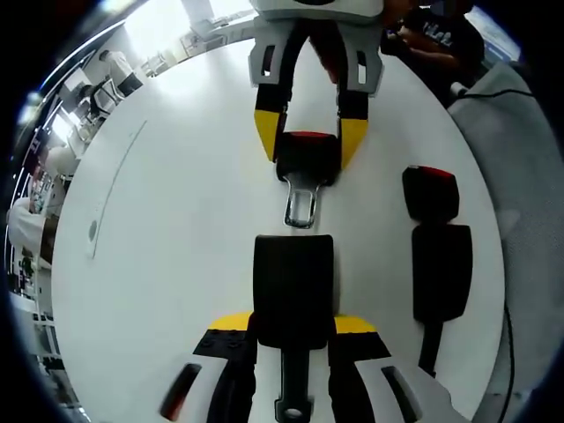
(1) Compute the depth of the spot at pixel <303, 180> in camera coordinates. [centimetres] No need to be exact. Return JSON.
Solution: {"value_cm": 14}
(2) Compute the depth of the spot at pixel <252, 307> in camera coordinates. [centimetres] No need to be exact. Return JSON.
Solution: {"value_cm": 12}
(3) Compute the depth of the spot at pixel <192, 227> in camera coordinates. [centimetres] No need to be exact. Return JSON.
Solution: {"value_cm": 15}
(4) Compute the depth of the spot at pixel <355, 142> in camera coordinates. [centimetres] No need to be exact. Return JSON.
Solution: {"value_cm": 13}
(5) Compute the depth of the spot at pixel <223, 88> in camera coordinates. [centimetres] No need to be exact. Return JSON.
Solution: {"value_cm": 22}
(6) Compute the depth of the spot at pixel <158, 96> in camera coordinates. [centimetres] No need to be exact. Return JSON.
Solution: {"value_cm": 26}
